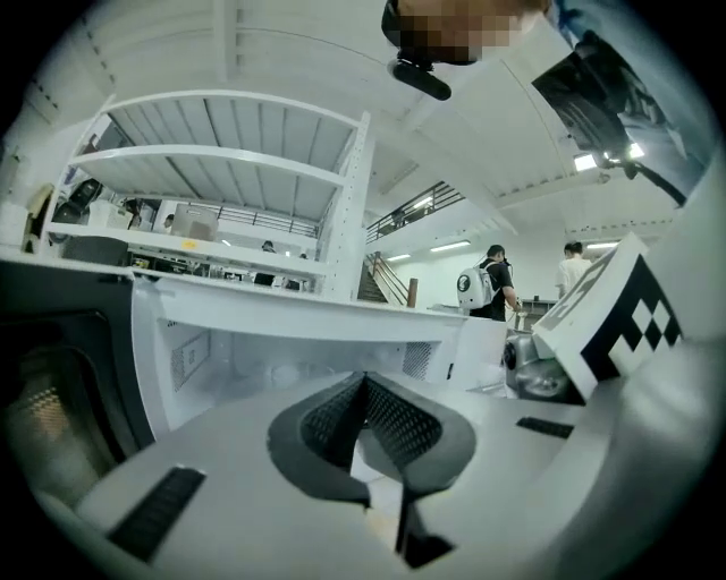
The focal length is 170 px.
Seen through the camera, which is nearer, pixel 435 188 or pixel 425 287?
pixel 435 188

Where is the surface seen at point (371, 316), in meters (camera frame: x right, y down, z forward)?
(0.007, 0.024, 0.148)

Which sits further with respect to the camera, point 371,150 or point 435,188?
point 435,188

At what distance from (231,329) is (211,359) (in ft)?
0.82

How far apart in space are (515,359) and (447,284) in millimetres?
4649

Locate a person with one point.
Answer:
(498,279)

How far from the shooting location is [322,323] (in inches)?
5.17

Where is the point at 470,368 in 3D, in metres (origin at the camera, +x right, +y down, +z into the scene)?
(0.152, 0.114, 0.208)

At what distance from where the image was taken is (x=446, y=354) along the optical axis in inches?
7.92

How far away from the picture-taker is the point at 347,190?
0.71 metres

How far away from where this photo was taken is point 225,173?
2.116ft

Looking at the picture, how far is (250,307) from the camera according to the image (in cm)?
10.8

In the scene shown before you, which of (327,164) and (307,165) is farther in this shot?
(327,164)

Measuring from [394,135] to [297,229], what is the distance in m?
5.25

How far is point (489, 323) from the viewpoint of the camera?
0.21 metres

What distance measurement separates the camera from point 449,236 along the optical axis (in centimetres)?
413.6

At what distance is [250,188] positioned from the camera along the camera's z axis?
0.80m

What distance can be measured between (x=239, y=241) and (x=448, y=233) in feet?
21.32
